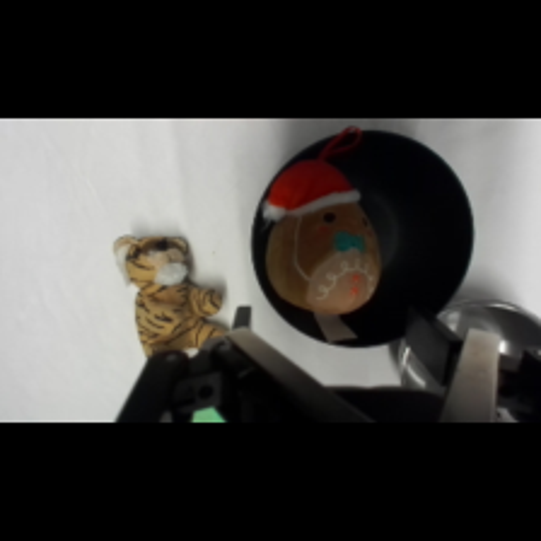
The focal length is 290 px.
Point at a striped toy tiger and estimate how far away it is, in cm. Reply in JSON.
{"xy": [170, 310], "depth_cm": 25.7}
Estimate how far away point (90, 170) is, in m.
0.308
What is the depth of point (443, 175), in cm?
22.9
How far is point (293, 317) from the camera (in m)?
0.259
